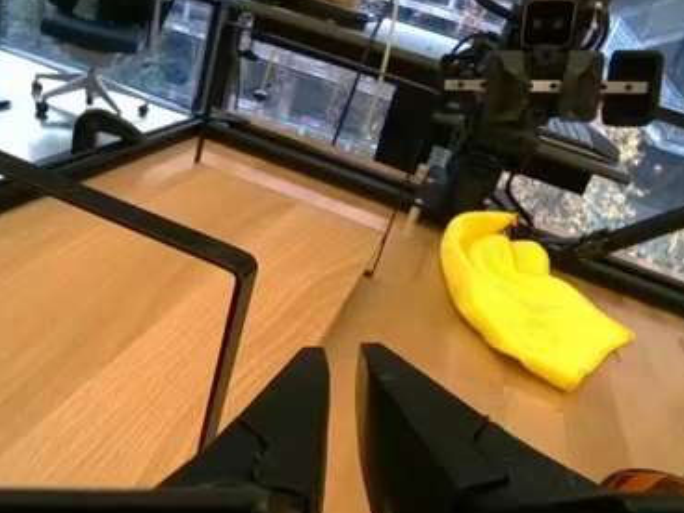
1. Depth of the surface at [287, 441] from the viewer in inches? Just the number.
2.6
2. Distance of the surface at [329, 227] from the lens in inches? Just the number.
21.7
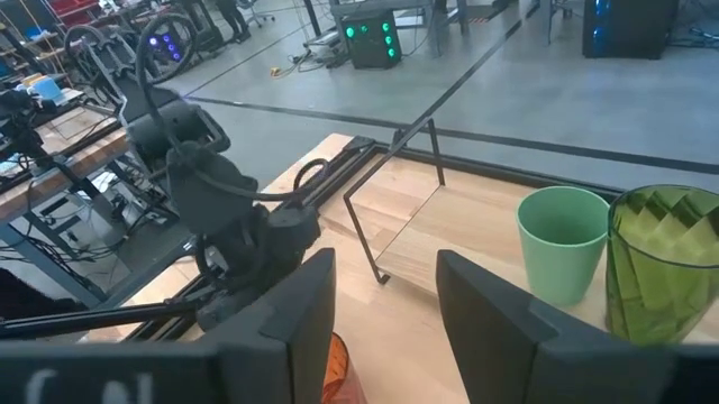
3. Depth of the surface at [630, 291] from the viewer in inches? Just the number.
12.2
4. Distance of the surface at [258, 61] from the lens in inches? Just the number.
202.9
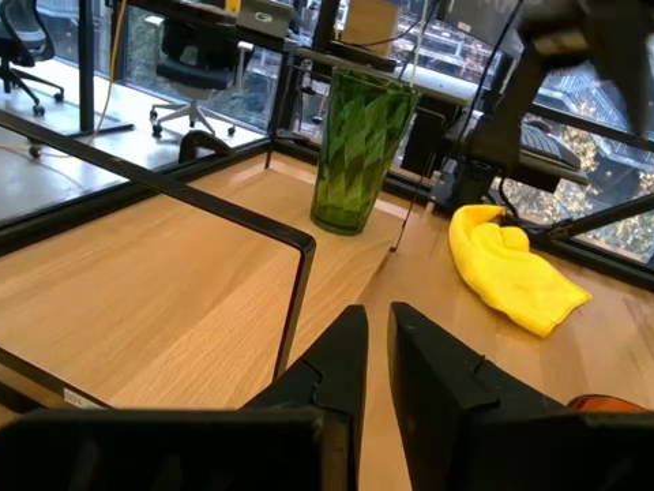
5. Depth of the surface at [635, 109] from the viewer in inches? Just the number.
9.6
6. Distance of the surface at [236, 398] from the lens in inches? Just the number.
10.2
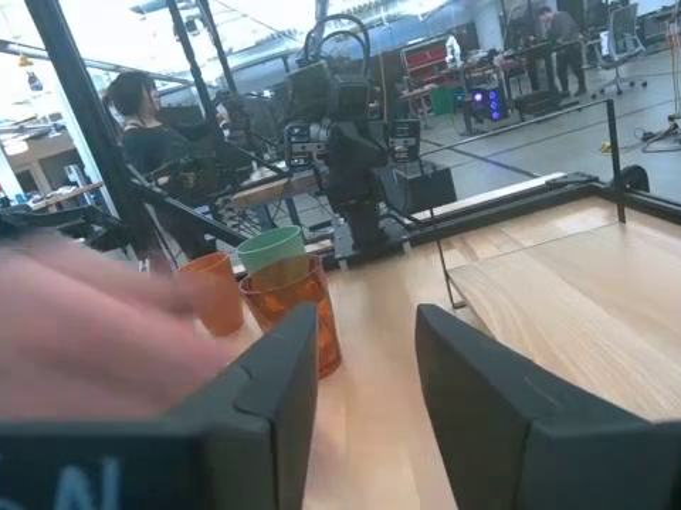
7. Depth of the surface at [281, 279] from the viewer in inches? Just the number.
19.4
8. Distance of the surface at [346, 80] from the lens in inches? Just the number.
23.5
